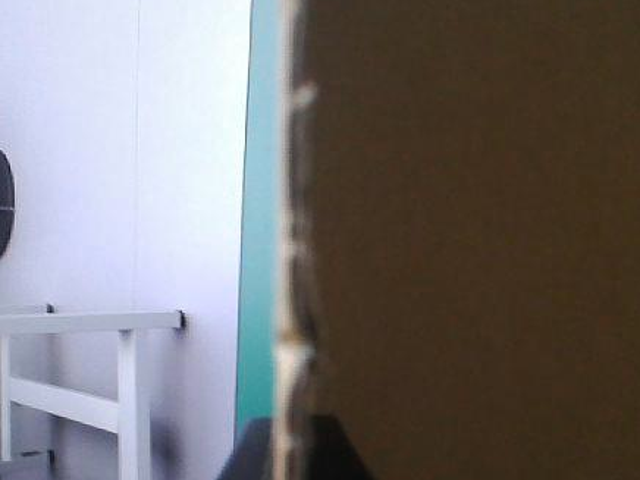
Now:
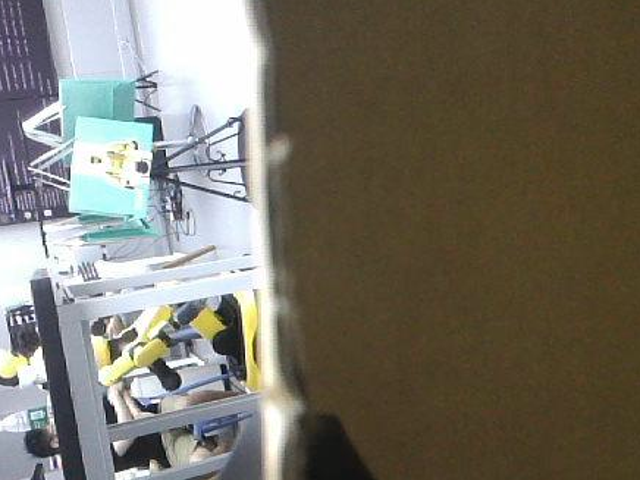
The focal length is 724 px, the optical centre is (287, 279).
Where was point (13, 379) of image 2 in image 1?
out of view
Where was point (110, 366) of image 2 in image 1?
out of view
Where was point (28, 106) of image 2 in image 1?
out of view
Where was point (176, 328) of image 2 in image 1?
out of view
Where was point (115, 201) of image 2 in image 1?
out of view
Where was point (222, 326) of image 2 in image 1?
out of view
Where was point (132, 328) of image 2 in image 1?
out of view
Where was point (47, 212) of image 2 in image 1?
out of view
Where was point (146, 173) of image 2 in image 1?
out of view
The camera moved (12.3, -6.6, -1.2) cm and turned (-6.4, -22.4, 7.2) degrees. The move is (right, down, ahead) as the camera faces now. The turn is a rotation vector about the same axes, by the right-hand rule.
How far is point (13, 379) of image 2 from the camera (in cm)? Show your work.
Same point in image 1: out of view, so can't triangulate
Estimated depth ≈ 338.7 cm
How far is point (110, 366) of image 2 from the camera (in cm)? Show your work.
Same point in image 1: out of view, so can't triangulate
Estimated depth ≈ 371.0 cm
